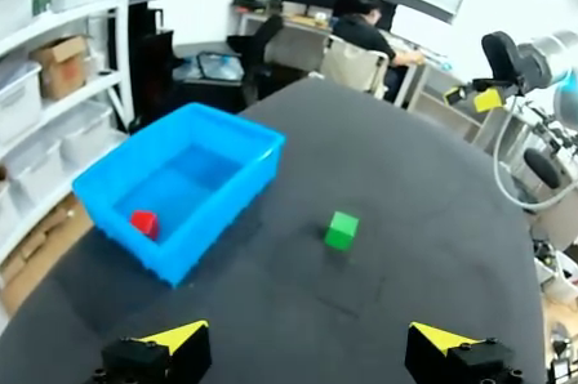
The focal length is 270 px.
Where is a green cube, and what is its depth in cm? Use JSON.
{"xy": [341, 233], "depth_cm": 31.8}
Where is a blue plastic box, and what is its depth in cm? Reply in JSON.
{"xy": [191, 169], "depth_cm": 36.6}
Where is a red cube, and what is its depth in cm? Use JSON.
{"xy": [146, 220], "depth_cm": 25.6}
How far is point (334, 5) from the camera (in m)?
2.116
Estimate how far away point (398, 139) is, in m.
0.580
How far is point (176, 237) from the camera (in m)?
0.213
